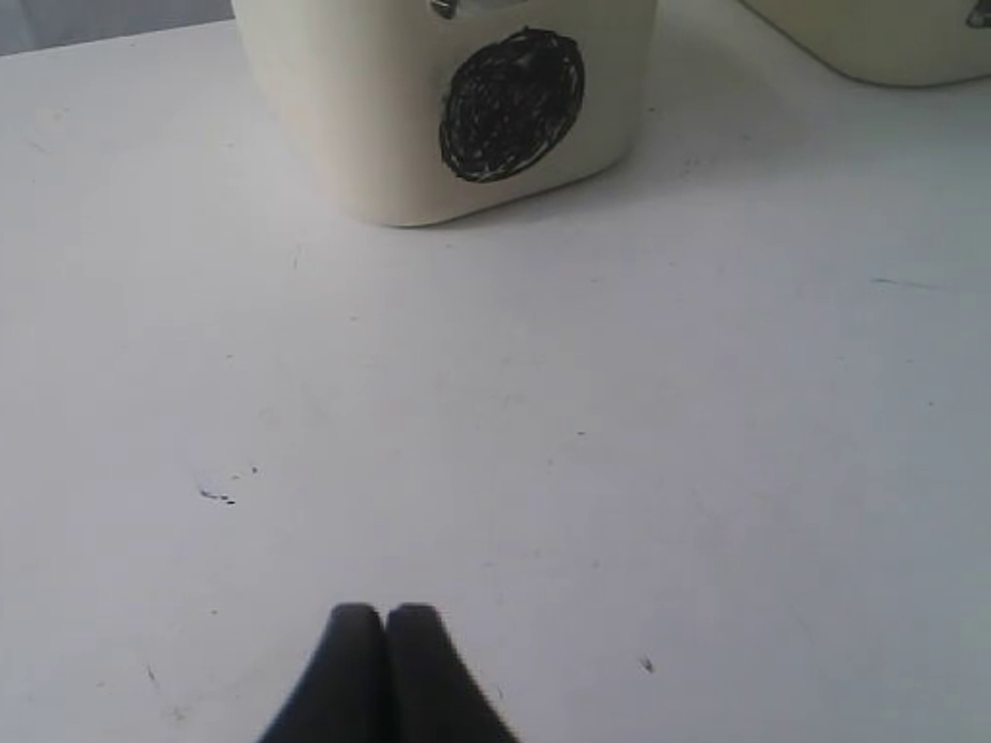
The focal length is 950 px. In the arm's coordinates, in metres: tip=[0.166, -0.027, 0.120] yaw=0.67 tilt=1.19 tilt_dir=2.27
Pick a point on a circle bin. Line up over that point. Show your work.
Circle bin: pixel (338, 114)
Where the gripper would land: below the picture
Offset right in the picture ≈ -0.020 m
Offset up in the picture ≈ 0.297 m
Picture right, in the arm's axes = (cos(yaw), sin(yaw)) = (cos(0.67), sin(0.67)) = (0.784, 0.621)
Picture up, in the arm's axes = (-sin(yaw), cos(yaw)) = (-0.621, 0.784)
Move = offset right * picture right + offset up * picture up = -0.020 * (0.784, 0.621) + 0.297 * (-0.621, 0.784) = (-0.200, 0.220) m
Target = tip + move = (0.166, -0.027) + (-0.200, 0.220) = (-0.034, 0.193) m
Length of the move = sqrt((-0.200)^2 + 0.220^2) = 0.297 m
Lined up to begin with (within 0.02 m)? 0.297 >= 0.02, so no
